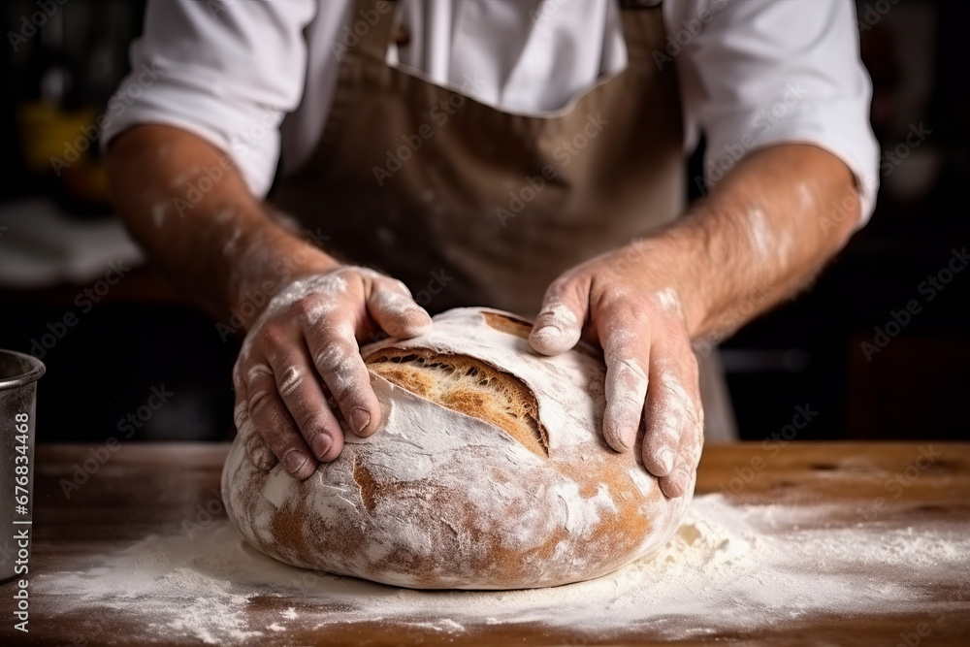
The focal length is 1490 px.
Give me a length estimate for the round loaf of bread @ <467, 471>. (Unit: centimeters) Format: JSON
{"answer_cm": 30.5}
